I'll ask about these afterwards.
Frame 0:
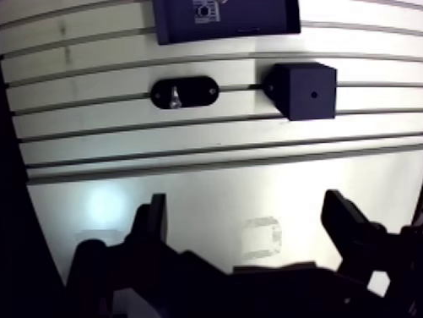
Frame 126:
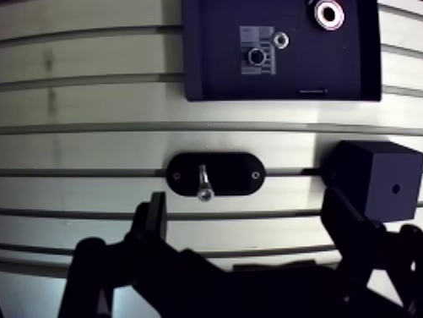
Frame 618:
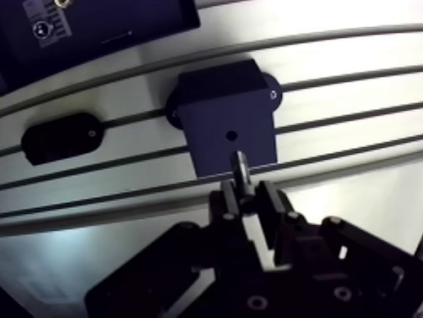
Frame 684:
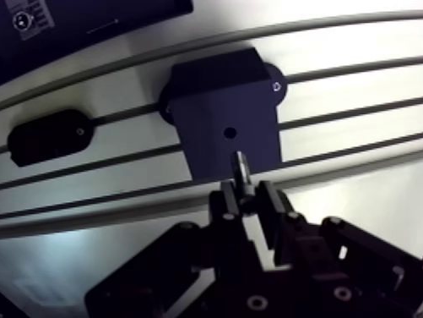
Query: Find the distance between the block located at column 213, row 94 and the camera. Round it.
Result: Its depth is about 22cm.
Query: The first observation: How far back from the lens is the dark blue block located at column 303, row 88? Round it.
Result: Looks like 43cm.
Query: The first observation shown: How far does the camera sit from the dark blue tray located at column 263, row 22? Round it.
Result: The depth is 45cm.
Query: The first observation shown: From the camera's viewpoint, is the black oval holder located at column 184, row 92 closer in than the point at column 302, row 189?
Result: yes
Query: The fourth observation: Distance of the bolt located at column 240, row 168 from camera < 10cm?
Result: no
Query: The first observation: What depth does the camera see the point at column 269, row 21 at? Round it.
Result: About 45cm.
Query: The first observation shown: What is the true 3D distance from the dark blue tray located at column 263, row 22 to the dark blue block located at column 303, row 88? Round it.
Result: I'd say 12cm.
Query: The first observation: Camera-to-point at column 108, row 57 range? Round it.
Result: It's roughly 46cm from the lens.
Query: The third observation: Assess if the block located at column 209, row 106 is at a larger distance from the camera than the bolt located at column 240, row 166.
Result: yes
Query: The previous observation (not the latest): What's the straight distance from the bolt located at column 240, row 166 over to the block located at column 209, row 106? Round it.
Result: ~8cm
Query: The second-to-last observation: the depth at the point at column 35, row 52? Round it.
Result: Maybe 27cm.
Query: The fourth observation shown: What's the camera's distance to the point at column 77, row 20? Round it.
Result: Somewhere near 23cm.
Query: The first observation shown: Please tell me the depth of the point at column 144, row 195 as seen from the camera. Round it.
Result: Its depth is about 54cm.
